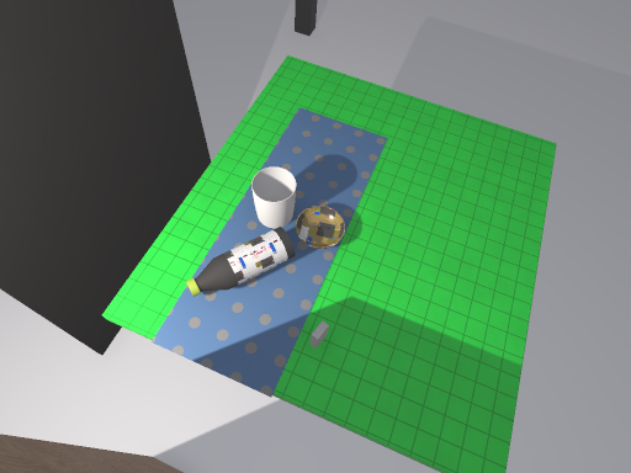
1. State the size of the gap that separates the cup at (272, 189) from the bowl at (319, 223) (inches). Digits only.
0.5
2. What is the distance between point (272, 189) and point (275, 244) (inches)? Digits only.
5.6
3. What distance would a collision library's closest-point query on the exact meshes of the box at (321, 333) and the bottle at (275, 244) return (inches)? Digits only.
5.3
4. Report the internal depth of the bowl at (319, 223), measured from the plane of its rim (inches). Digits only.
0.8
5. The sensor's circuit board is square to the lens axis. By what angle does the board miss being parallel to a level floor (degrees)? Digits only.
30
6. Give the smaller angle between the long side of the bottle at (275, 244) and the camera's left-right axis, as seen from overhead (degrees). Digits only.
31
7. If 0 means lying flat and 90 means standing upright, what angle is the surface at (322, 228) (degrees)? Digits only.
0
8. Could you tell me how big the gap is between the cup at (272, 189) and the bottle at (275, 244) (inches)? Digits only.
0.7
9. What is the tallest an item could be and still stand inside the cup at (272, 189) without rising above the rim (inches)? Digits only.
3.4
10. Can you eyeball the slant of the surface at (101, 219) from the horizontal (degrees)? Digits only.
90
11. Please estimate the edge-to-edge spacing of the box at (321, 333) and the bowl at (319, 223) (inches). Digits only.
5.7
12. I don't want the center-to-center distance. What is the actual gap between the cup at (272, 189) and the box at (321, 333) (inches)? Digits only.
8.3
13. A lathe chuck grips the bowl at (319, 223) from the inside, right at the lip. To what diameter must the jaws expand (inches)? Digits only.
3.5
